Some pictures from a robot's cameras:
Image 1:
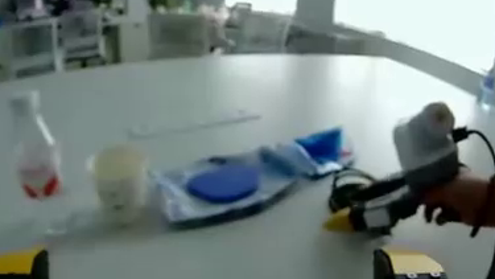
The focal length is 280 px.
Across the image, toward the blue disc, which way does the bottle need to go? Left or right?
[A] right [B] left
[A]
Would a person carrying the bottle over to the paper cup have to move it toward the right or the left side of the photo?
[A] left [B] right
[B]
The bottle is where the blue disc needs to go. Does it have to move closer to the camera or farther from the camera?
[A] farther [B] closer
[B]
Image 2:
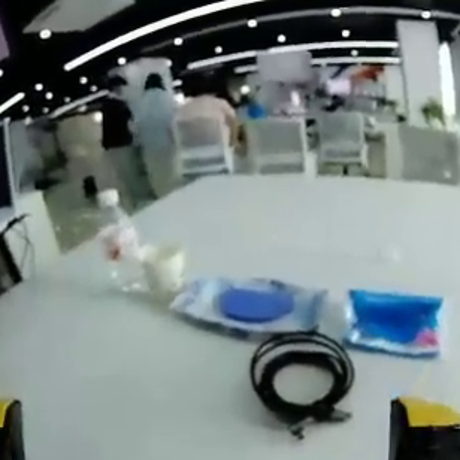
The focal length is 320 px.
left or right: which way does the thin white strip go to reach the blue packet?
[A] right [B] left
[A]
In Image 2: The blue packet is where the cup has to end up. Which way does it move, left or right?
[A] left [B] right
[B]
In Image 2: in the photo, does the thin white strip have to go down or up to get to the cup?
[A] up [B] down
[B]
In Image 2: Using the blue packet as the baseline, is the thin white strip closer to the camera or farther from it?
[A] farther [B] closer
[A]
